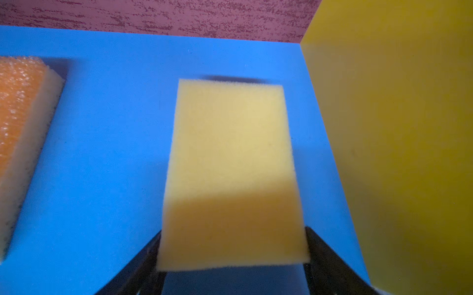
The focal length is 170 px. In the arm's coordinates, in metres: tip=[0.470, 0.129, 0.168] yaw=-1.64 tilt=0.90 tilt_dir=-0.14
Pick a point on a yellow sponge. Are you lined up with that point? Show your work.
Yellow sponge: at (229, 193)
Where the gripper would land if it went straight down: (233, 238)
Offset right in the image: about -0.005 m
Offset up in the image: about 0.019 m
Image right, in the arm's axes = (cos(yaw), sin(yaw)) = (cos(-1.64), sin(-1.64)) = (-0.069, -0.998)
Image up, in the arm's axes = (-sin(yaw), cos(yaw)) = (0.998, -0.069)
Move = offset right * image right + offset up * image up = -0.005 * (-0.069, -0.998) + 0.019 * (0.998, -0.069) = (0.019, 0.004) m
Target = tip + move = (0.470, 0.129) + (0.019, 0.004) = (0.489, 0.133) m
Distance to move = sqrt(0.019^2 + 0.004^2) = 0.019 m
Lined up (within 0.02 m)? 0.019 < 0.02, so yes
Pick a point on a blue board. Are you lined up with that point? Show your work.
Blue board: at (89, 220)
Where the gripper would land if it went straight down: (233, 238)
Offset right in the image: about -0.086 m
Offset up in the image: about 0.007 m
Image right, in the arm's axes = (cos(yaw), sin(yaw)) = (cos(-1.64), sin(-1.64)) = (-0.069, -0.998)
Image up, in the arm's axes = (-sin(yaw), cos(yaw)) = (0.998, -0.069)
Move = offset right * image right + offset up * image up = -0.086 * (-0.069, -0.998) + 0.007 * (0.998, -0.069) = (0.013, 0.085) m
Target = tip + move = (0.470, 0.129) + (0.013, 0.085) = (0.483, 0.214) m
Distance to move = sqrt(0.013^2 + 0.085^2) = 0.086 m
Lined up (within 0.02 m)? 0.086 >= 0.02, so no
